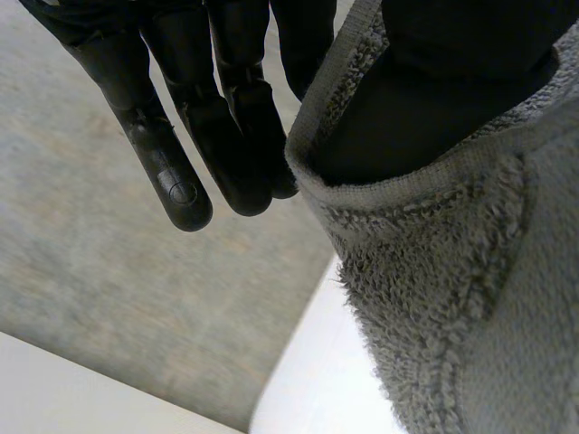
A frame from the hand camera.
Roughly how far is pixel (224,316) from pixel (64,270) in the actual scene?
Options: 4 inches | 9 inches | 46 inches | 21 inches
9 inches
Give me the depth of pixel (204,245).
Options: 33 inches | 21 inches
21 inches
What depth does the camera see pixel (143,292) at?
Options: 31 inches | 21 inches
21 inches
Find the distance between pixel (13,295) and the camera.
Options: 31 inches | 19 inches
19 inches
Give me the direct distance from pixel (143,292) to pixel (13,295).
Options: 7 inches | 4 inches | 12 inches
7 inches
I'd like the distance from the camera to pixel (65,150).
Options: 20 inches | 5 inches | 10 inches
20 inches
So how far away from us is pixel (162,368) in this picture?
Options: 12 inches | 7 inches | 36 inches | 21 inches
21 inches
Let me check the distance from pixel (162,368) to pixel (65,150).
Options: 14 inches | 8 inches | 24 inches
14 inches
